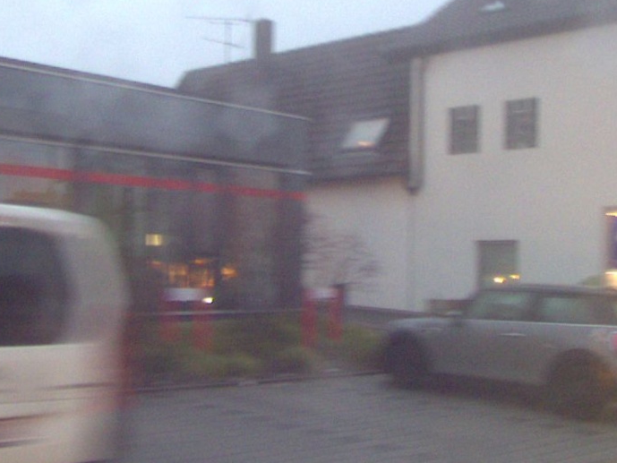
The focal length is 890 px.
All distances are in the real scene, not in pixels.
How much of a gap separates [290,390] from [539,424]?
294 centimetres

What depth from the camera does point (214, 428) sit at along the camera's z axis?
797cm

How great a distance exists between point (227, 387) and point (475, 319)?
10.3 feet

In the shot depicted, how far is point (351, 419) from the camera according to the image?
8805 millimetres

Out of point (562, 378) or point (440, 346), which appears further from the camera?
point (440, 346)

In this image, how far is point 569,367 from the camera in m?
10.2

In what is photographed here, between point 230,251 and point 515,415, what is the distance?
17.6 feet

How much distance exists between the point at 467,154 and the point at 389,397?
388 inches

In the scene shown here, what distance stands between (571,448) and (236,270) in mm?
6129

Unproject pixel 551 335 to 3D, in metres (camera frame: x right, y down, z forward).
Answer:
(2.70, 1.14, 10.24)

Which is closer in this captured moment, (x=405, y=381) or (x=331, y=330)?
(x=405, y=381)

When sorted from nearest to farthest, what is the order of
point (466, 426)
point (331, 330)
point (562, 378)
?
point (466, 426)
point (562, 378)
point (331, 330)

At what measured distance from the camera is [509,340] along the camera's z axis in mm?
10601

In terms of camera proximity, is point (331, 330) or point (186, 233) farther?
point (331, 330)

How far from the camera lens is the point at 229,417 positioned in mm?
8561

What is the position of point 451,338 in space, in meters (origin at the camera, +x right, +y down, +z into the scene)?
(1.76, 1.29, 11.21)

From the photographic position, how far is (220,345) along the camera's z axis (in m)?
12.9

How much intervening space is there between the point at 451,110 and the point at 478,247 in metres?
2.92

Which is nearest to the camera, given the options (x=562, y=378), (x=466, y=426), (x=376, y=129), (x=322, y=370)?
(x=466, y=426)

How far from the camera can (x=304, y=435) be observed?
7.85m

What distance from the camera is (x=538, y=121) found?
61.2 feet

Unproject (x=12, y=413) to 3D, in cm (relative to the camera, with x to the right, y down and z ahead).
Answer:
(-146, 86, 422)

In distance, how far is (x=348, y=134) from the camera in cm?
2191
